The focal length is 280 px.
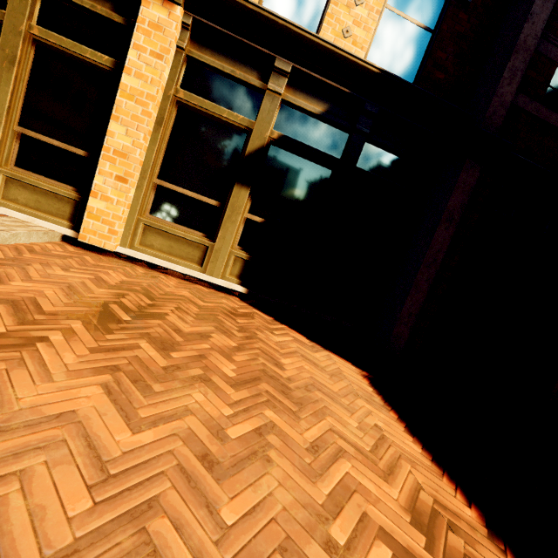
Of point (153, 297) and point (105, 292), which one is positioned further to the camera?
point (153, 297)

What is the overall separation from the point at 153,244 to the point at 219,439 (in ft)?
12.2

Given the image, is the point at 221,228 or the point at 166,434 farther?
the point at 221,228

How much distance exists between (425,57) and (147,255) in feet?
18.5

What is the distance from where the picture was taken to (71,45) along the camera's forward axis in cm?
388

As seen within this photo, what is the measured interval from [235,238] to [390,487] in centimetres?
381

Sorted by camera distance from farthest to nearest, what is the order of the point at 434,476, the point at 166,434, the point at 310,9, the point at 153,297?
the point at 310,9, the point at 153,297, the point at 434,476, the point at 166,434

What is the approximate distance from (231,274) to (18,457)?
12.3 feet

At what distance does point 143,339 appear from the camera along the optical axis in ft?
7.45

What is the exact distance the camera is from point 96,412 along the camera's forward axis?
1399mm

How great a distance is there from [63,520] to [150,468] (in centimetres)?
33

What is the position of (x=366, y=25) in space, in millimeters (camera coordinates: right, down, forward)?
(1383, -3997, 4402)

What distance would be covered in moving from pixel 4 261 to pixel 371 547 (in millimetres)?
3784

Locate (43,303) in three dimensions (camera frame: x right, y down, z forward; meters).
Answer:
(-1.90, 0.20, 2.25)

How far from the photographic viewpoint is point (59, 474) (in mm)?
1062

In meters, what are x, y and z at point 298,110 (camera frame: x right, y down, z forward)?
(0.31, -2.69, 4.45)

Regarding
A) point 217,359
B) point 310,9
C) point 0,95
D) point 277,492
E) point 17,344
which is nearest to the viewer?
point 277,492

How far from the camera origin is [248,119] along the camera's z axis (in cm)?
431

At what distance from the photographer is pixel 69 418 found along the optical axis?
1314mm

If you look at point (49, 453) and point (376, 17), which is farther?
point (376, 17)

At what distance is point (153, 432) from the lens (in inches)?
55.2

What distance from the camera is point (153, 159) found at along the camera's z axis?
421cm

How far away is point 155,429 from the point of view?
143 cm
